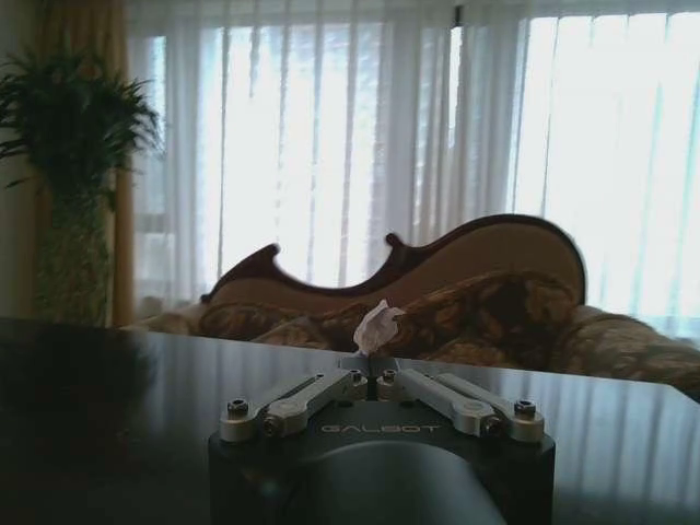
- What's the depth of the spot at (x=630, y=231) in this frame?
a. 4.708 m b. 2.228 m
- b
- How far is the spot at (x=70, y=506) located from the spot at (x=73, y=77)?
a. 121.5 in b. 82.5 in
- b
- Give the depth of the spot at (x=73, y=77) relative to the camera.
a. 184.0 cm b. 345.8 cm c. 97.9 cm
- a
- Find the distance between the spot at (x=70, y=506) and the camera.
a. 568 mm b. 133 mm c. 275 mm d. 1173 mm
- c
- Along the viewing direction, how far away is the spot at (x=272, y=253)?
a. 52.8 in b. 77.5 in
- b
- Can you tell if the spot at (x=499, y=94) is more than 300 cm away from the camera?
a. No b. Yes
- a
